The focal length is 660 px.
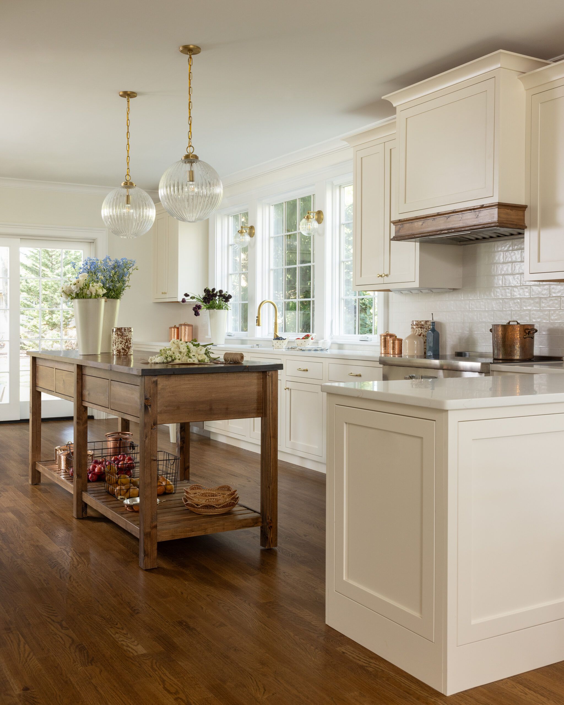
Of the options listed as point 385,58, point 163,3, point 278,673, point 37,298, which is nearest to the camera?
point 278,673

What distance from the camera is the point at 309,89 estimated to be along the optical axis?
14.1 feet

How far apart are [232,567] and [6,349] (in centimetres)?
523

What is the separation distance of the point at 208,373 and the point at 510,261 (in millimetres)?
2168

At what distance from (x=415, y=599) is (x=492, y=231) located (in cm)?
244

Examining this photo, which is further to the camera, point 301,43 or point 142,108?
point 142,108

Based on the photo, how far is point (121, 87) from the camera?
4.30 meters

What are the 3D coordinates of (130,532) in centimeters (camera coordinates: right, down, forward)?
(-71, 85, 312)

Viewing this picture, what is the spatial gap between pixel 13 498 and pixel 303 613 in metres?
2.42

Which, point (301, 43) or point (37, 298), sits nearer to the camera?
point (301, 43)

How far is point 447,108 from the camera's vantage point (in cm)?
379

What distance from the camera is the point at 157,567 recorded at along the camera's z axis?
2938 millimetres

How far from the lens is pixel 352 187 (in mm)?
5215

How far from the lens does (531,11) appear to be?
3189mm

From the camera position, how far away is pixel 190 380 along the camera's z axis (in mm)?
2963

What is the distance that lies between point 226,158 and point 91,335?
2.75 metres

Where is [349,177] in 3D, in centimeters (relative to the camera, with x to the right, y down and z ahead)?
(55, -142, 538)

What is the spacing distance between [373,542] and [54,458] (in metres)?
3.76

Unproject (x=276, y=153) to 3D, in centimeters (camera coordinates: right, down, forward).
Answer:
(-5, -179, 596)

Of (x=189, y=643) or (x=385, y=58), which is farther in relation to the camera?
(x=385, y=58)

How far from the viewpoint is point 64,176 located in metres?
7.01

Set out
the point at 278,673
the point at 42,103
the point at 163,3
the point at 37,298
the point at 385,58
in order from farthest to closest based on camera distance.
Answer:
1. the point at 37,298
2. the point at 42,103
3. the point at 385,58
4. the point at 163,3
5. the point at 278,673

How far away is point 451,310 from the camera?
455cm
